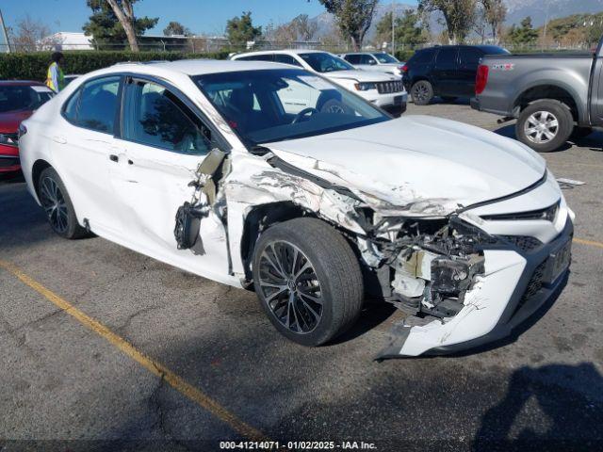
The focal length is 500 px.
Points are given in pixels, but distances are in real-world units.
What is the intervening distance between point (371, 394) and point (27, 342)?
2284mm

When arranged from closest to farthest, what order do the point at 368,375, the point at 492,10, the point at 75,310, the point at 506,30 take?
the point at 368,375 → the point at 75,310 → the point at 492,10 → the point at 506,30

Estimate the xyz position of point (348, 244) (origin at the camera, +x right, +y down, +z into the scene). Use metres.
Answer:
(0.26, 0.10, 2.78)

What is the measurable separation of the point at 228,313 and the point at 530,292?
6.39 feet

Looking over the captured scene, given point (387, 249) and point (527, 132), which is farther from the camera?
point (527, 132)

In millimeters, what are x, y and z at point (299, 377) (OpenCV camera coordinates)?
(-13, 847, 2801)

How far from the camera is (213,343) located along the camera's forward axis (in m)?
3.17

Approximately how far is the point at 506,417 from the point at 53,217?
444 cm

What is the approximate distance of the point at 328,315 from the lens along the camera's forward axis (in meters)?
2.77

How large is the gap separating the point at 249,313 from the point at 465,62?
12.6 meters

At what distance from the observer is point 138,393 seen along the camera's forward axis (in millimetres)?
2752

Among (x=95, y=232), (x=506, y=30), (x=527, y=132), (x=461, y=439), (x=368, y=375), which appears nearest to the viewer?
(x=461, y=439)

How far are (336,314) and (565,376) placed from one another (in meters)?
1.28

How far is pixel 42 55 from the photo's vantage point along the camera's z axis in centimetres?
2123

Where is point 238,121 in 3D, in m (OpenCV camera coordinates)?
(-0.43, -0.71, 3.40)

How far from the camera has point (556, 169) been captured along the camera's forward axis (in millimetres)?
6863

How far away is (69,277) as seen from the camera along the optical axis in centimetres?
424

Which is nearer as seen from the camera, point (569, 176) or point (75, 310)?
point (75, 310)

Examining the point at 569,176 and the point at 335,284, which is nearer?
the point at 335,284

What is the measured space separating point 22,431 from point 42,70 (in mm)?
22478

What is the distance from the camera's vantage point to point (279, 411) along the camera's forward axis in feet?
8.36

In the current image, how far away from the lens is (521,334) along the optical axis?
3.10 meters

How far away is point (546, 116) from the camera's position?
771 centimetres
